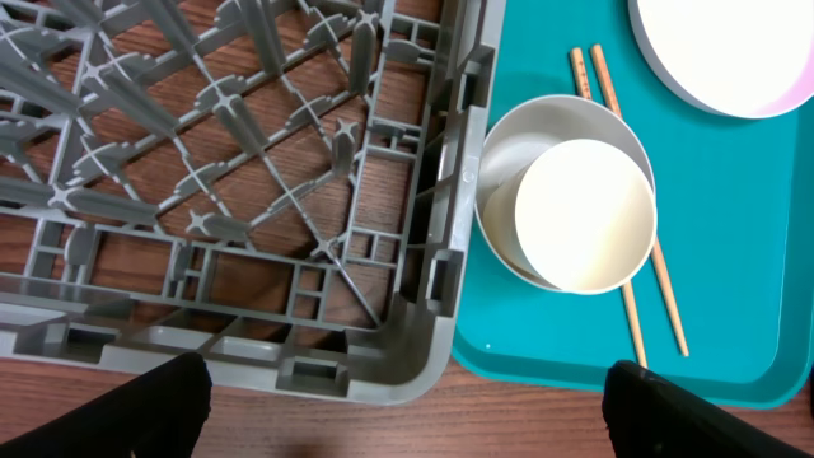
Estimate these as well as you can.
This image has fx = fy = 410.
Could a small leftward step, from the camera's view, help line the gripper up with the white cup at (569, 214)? No
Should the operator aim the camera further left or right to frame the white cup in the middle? Right
